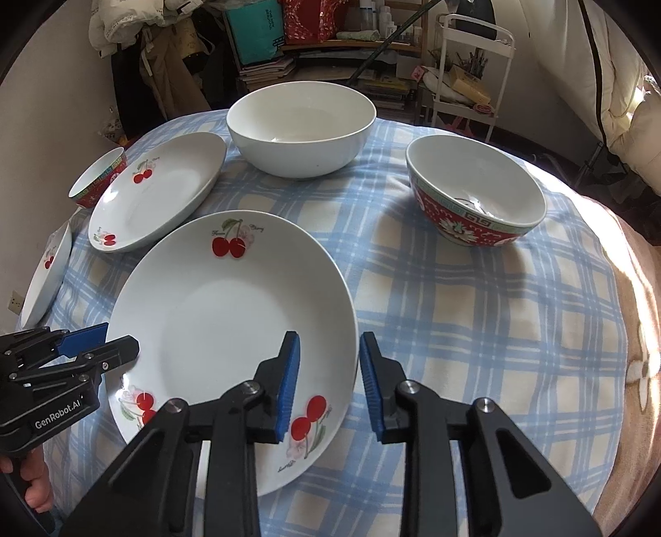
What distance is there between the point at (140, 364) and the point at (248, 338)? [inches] Approx. 3.6 inches
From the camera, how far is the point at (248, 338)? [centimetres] Approx. 15.2 centimetres
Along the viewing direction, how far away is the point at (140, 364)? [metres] Approx. 0.141 metres
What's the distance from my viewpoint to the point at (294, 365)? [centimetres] Approx. 9.8 centimetres
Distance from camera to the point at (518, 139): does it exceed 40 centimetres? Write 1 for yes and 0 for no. 1
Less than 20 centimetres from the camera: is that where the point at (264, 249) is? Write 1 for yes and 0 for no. 1
